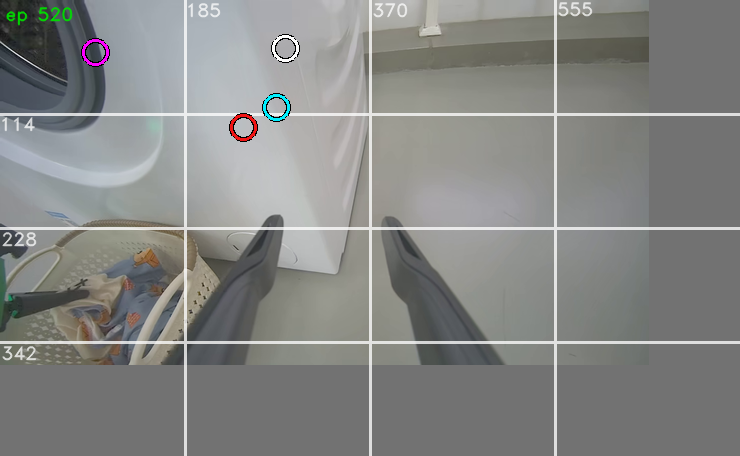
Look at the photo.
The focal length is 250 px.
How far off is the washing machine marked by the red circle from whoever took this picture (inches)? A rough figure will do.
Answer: 8 inches
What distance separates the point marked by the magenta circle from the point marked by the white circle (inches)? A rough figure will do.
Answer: 6 inches
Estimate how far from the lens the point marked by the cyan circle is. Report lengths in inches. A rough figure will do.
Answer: 7 inches
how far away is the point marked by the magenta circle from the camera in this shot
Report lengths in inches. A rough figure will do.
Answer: 8 inches
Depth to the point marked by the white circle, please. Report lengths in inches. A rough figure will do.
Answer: 7 inches
